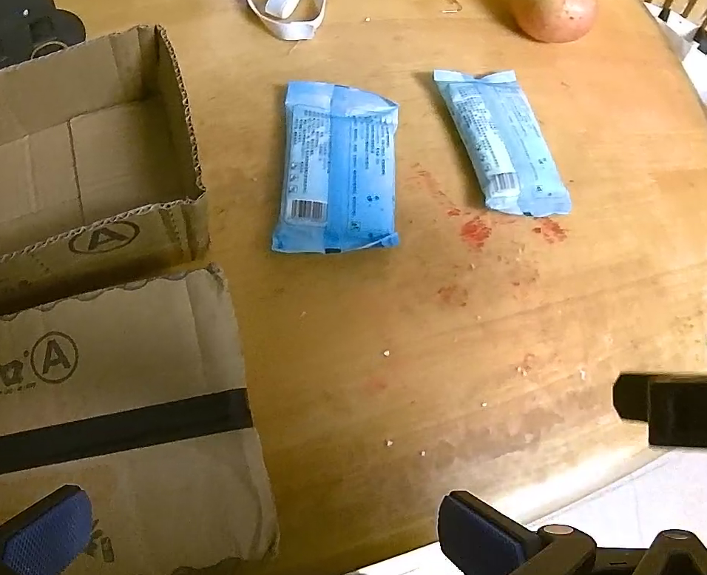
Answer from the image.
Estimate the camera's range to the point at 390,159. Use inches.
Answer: 14.4 in
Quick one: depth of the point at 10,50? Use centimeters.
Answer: 30.2 cm
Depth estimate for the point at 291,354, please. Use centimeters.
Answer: 32.8 cm
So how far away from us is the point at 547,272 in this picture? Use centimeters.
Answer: 38.5 cm
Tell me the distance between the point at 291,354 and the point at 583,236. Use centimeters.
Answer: 24.4 cm
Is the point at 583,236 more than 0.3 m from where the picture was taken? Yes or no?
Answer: Yes
